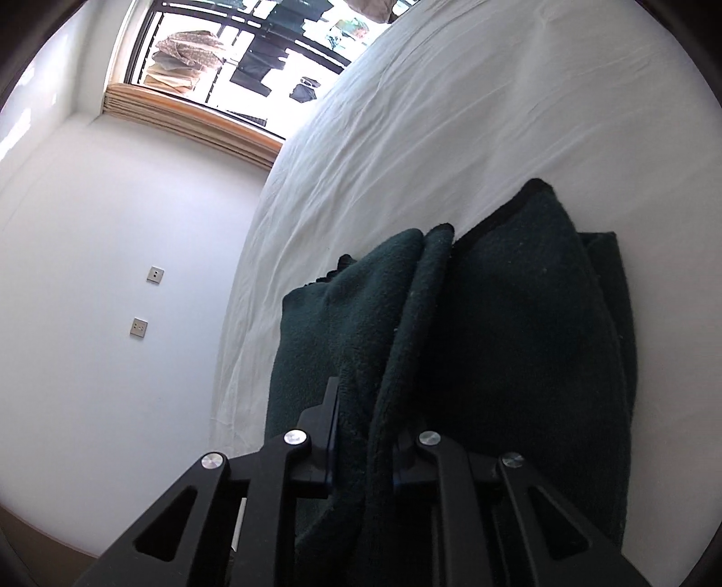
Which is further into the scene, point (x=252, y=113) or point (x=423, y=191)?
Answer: point (x=252, y=113)
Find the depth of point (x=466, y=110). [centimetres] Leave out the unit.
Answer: 19.9
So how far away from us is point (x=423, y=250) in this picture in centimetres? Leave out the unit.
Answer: 13.5
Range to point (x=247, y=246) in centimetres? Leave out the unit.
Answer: 80.8
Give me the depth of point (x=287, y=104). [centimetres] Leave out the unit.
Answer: 267.8
